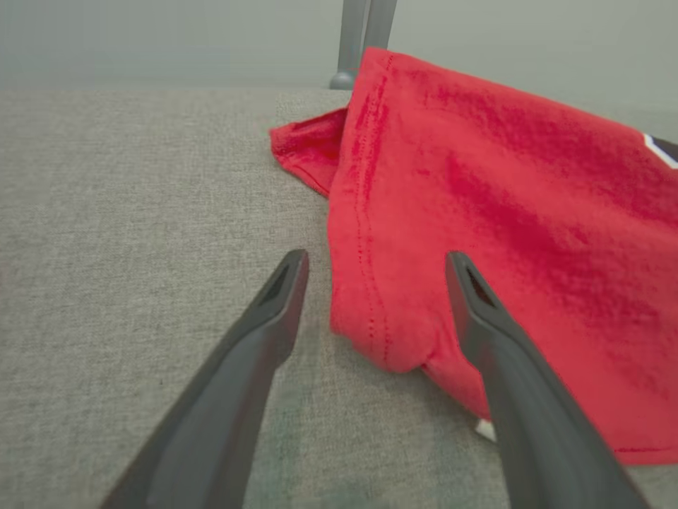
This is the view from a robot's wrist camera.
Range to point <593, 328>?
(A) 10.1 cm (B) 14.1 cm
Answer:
(B) 14.1 cm
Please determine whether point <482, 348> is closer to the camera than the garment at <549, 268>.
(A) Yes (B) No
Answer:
(A) Yes
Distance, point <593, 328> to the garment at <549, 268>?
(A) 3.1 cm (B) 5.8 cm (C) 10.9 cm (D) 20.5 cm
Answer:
(A) 3.1 cm
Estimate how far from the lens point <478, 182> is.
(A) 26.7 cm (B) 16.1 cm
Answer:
(B) 16.1 cm
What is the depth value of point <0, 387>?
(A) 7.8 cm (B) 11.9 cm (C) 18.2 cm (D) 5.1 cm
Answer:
(B) 11.9 cm
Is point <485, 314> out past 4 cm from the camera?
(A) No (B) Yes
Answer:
(B) Yes
